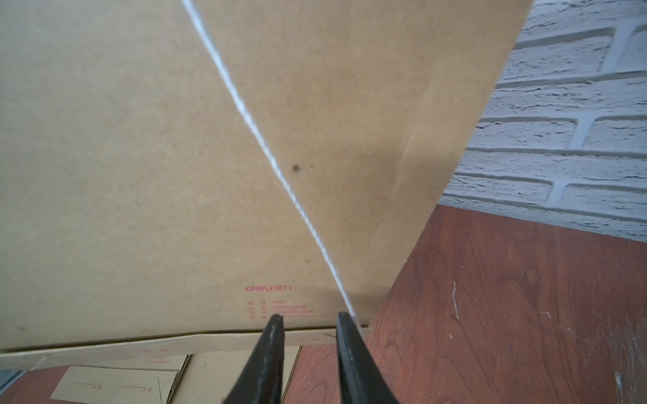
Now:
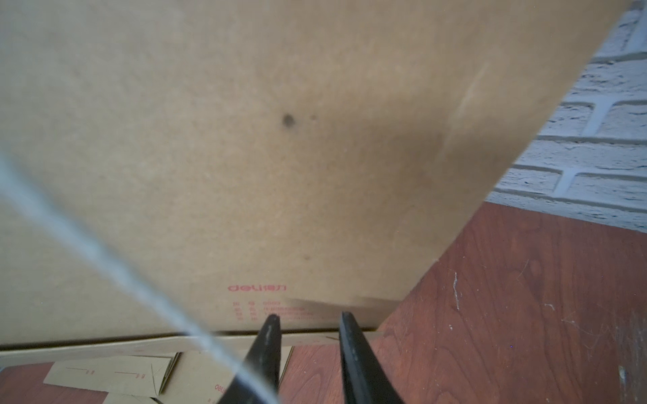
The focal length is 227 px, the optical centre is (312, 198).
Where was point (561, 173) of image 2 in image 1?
[552, 184]
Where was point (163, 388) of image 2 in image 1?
[170, 401]
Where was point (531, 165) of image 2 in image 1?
[523, 176]
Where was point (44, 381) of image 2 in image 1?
[52, 396]
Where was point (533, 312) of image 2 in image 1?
[530, 320]
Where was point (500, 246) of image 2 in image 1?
[497, 256]
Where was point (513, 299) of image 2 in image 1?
[510, 307]
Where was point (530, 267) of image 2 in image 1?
[527, 276]
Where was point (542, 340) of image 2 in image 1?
[539, 347]
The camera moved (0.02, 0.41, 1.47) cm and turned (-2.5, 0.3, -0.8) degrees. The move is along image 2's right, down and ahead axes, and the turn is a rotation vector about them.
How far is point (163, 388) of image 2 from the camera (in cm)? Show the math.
Match in image 1: (170, 401)
Lens distortion: small, but non-square pixels can throw off triangulation
Depth ~ 30.5 cm
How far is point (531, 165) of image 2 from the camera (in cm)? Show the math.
Match in image 1: (523, 176)
Lens distortion: small
Without the rotation = (523, 176) rotated by (2.5, -0.3, 0.8) degrees = (522, 169)
Parallax in x = 522 - 531 = -9 px, too small to triangulate
Depth ~ 32.7 cm
